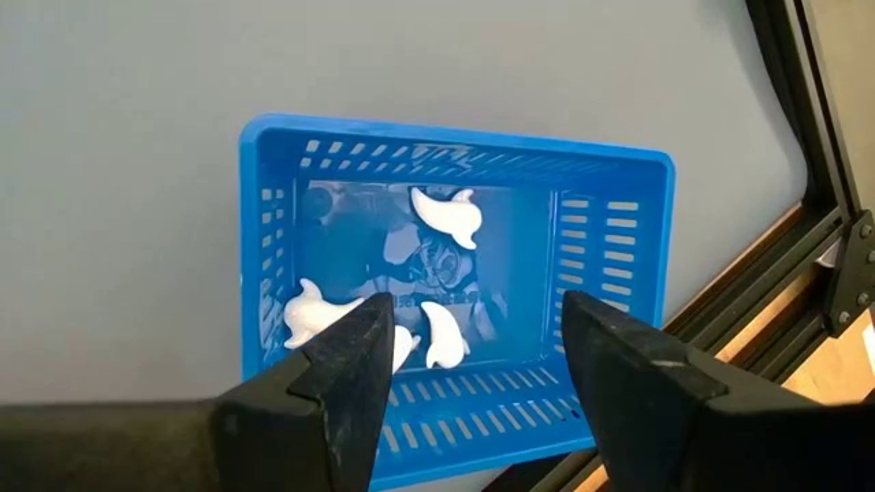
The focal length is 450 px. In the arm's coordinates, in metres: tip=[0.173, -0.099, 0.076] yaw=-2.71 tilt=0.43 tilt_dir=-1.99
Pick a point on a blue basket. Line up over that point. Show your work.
Blue basket: pixel (572, 197)
Where the gripper would land: (393, 270)
Error right in the picture ~ 0.084 m
Error up in the picture ~ 0.033 m
Picture right, in the arm's axes = (cos(yaw), sin(yaw)) = (cos(-2.71), sin(-2.71)) = (-0.908, -0.418)
Picture up, in the arm's axes = (-sin(yaw), cos(yaw)) = (0.418, -0.908)
Move = error right * picture right + error up * picture up = 0.084 * (-0.908, -0.418) + 0.033 * (0.418, -0.908) = (-0.062, -0.065) m
New position = tip + move = (0.173, -0.099) + (-0.062, -0.065) = (0.111, -0.164) m
Distance to move = sqrt((-0.062)**2 + (-0.065)**2) = 0.090 m
Lined up before the move (within 0.02 m)? 0.090 >= 0.02, so no
